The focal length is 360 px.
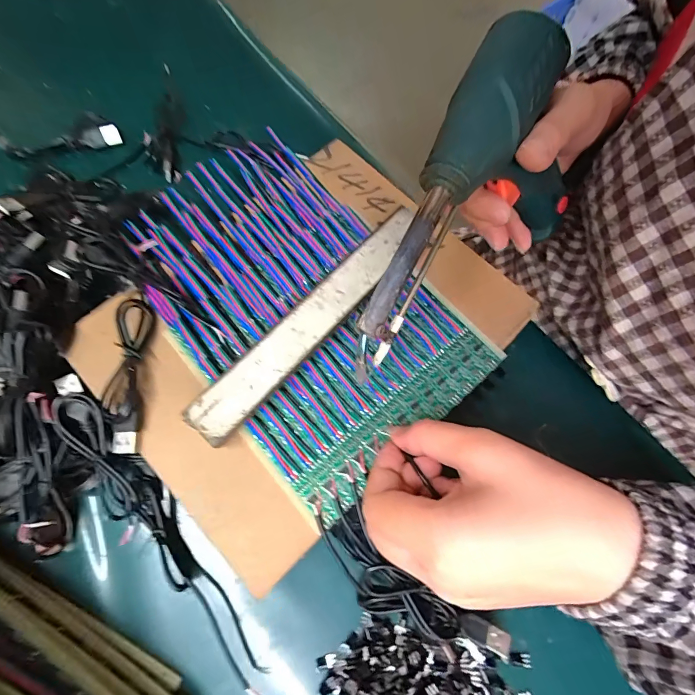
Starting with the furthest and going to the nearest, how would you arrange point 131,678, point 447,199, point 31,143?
point 31,143
point 131,678
point 447,199

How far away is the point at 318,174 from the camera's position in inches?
11.44

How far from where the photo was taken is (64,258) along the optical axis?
0.239 m

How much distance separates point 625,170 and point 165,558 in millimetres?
364

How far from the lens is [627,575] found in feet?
0.459

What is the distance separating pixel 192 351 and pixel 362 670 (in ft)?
0.715

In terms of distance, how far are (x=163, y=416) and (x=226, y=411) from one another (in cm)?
5.1

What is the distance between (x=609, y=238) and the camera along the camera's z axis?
8.71 inches

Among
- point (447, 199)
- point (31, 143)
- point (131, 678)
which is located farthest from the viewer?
point (31, 143)

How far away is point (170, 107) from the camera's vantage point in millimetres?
337

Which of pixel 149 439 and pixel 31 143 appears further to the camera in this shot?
pixel 31 143

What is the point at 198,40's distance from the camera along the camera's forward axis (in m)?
0.476

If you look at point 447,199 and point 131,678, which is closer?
point 447,199

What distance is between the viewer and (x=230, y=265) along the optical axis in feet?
0.816

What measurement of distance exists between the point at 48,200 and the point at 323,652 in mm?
376

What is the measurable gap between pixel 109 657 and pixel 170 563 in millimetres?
56

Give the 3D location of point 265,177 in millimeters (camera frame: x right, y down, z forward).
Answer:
(-62, -128, 272)

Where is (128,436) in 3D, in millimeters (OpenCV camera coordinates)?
(-130, 53, 213)

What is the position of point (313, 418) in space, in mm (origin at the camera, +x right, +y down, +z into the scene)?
(-21, 45, 226)

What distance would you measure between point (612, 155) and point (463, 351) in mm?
154

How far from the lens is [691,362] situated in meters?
0.198

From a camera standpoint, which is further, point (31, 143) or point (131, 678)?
point (31, 143)

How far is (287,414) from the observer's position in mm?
225
